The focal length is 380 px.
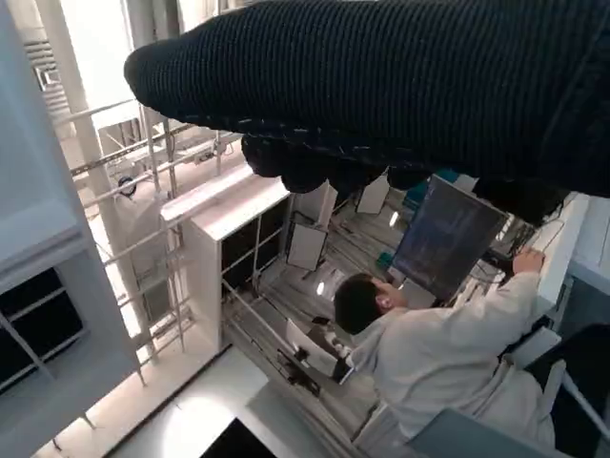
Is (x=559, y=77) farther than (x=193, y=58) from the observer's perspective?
No

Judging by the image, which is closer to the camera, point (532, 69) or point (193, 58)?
point (532, 69)

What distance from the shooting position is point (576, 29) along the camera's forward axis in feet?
0.16

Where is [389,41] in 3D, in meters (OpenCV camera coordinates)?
(0.014, -0.030, 0.061)

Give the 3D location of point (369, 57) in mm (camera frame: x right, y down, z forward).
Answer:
(11, -28, 62)

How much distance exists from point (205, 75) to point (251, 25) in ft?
0.04

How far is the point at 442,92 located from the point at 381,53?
12 millimetres

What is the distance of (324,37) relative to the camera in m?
0.06

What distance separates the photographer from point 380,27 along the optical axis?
61mm

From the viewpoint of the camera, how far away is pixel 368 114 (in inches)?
2.60

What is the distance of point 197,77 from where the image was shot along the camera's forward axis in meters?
0.08

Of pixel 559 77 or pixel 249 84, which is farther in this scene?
pixel 249 84

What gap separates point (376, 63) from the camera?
0.204 ft

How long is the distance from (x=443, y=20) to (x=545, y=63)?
16 mm

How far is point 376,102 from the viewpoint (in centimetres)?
6.4

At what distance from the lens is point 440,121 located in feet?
0.20

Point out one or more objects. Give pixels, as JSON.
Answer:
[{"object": "seated person", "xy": [438, 354]}]
